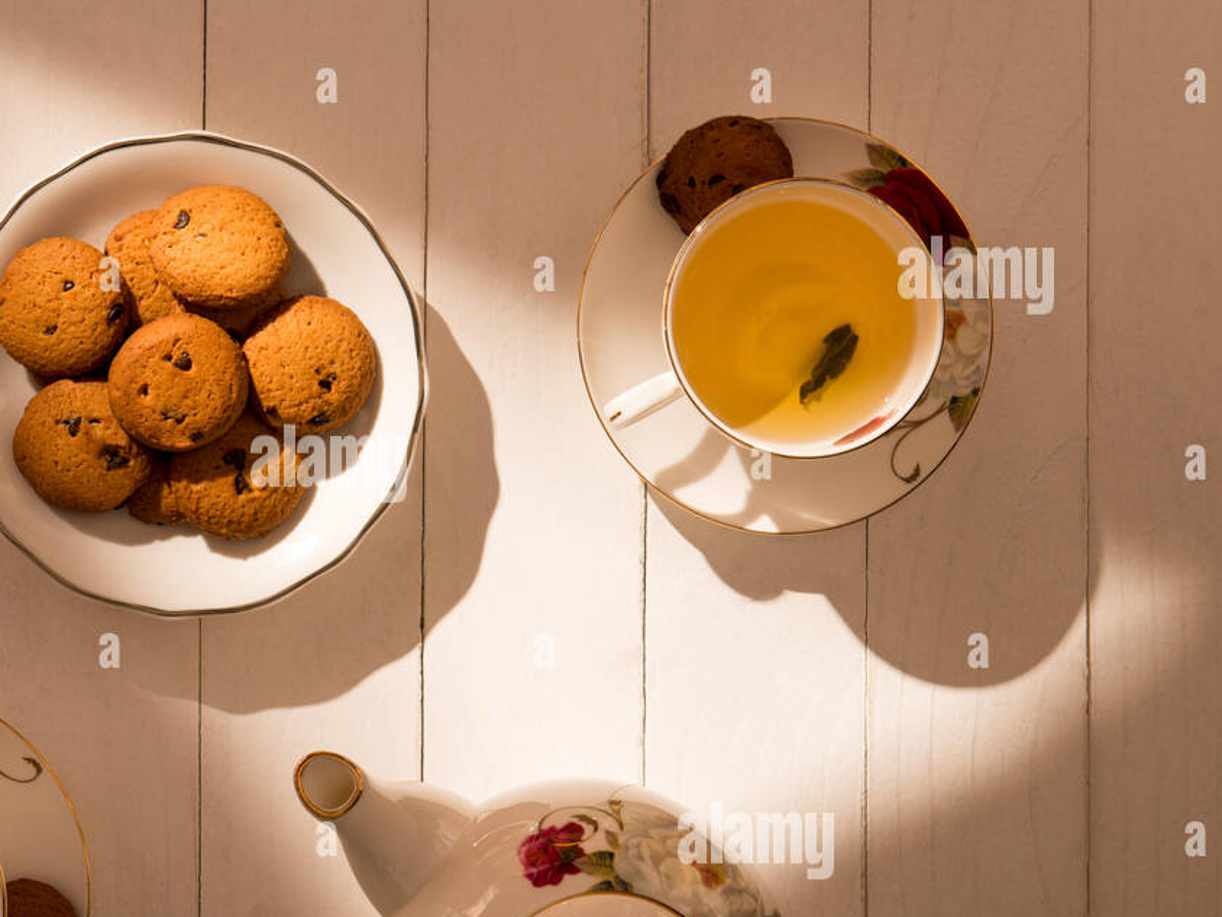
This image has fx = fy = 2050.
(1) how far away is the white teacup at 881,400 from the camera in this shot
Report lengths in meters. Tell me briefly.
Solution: Its depth is about 0.708 m.
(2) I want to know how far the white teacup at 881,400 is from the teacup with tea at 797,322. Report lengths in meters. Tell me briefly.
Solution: They're about 0.039 m apart.
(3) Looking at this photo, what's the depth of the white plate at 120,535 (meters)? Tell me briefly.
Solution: It's about 0.732 m away.
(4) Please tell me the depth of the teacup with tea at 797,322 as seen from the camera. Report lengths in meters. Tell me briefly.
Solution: Roughly 0.712 m.
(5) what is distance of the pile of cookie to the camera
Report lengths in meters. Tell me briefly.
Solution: Estimated at 0.698 m.
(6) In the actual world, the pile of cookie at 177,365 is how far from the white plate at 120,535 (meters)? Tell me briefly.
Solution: Roughly 0.071 m.
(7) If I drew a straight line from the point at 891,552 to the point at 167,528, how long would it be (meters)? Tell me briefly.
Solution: Straight line: 0.271 m.
